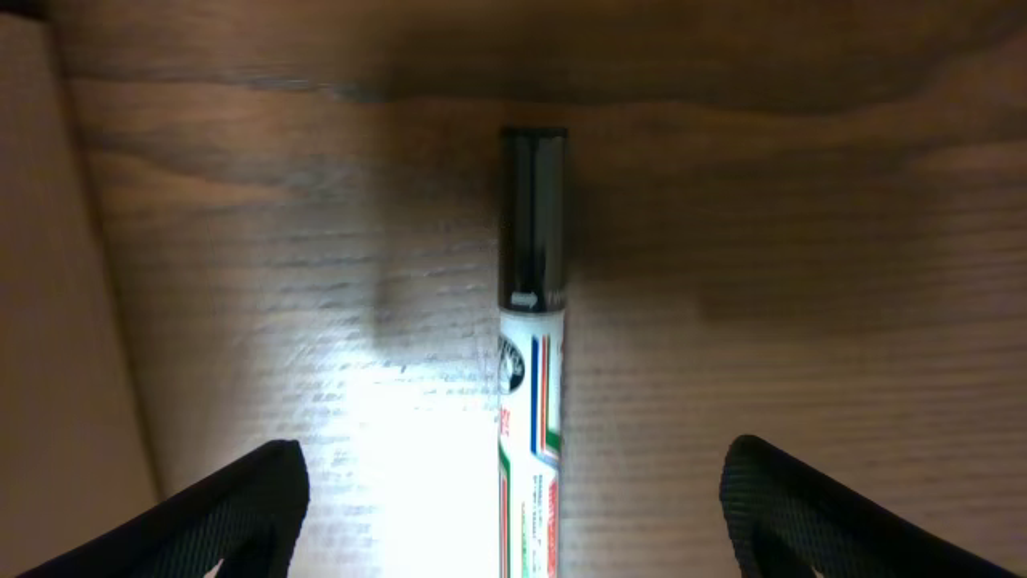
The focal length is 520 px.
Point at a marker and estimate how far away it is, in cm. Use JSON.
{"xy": [533, 145], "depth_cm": 10.7}
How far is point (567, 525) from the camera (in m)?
0.140
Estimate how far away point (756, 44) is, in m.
0.111
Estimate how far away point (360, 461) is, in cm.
13.5
